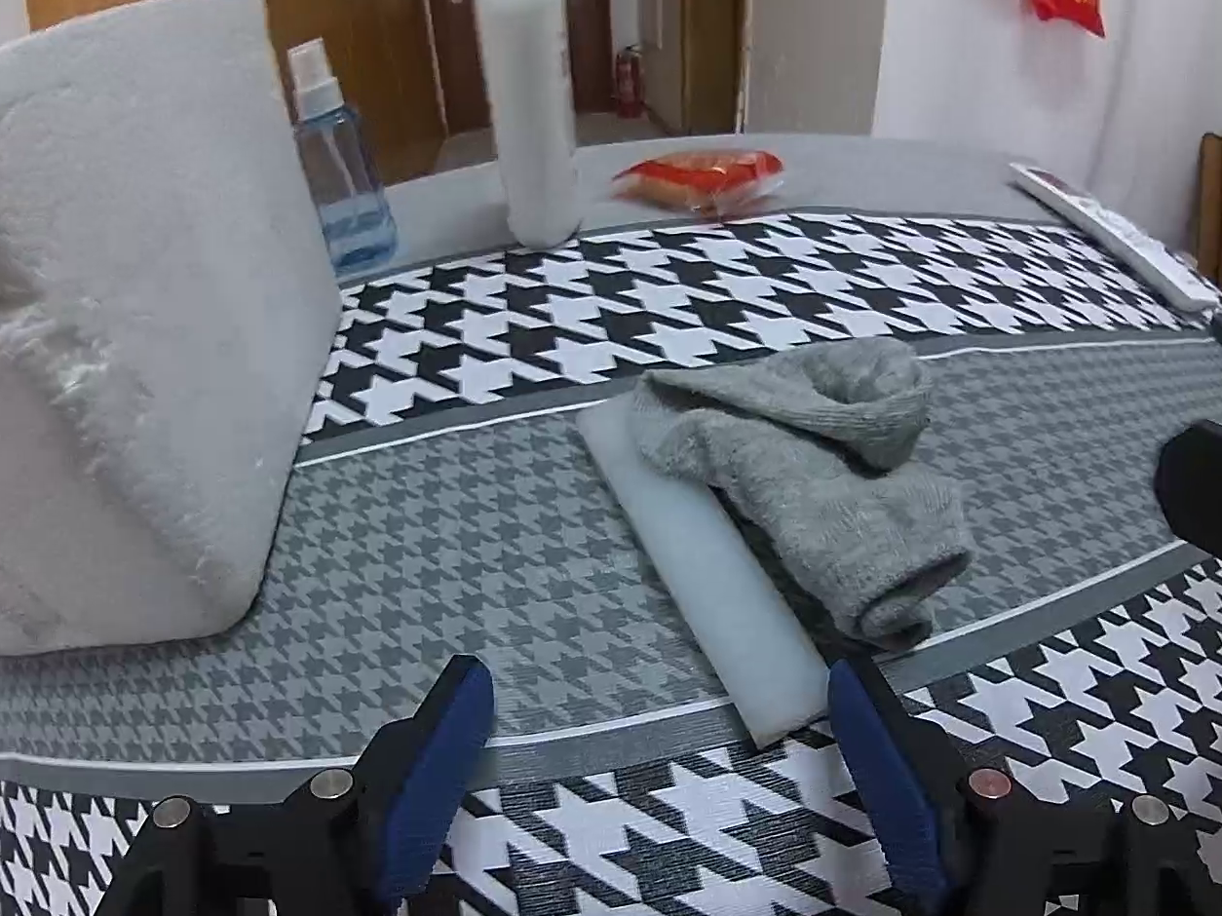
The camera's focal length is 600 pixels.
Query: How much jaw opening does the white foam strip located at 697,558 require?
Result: 2.1 cm.
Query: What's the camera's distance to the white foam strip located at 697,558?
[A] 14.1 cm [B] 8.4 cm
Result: [A] 14.1 cm
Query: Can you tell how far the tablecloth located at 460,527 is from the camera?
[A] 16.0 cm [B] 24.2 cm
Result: [A] 16.0 cm
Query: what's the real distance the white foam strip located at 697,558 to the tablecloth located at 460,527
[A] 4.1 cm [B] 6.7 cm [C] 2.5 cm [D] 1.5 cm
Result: [B] 6.7 cm
